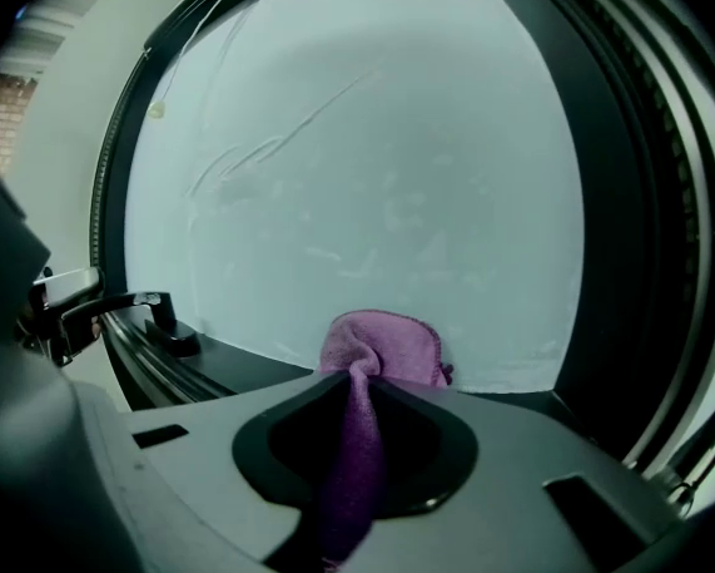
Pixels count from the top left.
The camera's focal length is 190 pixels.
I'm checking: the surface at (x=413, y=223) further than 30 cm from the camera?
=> No
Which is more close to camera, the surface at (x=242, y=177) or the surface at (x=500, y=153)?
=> The surface at (x=500, y=153)
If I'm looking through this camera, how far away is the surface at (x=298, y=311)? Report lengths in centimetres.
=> 15.4 cm
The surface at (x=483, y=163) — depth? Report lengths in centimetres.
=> 9.9 cm
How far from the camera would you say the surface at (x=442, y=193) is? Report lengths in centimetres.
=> 11.1 cm
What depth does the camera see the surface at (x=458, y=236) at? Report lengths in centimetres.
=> 11.2 cm
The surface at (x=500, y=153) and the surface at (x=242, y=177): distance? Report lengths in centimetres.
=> 22.0 cm
